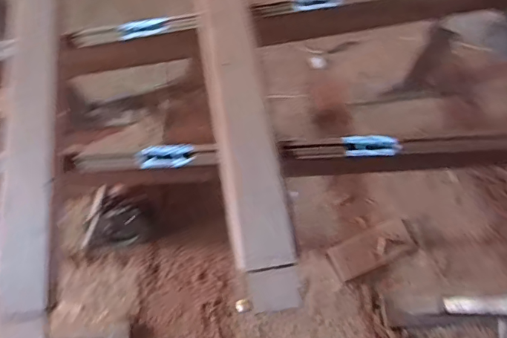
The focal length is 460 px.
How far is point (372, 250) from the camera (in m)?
1.382
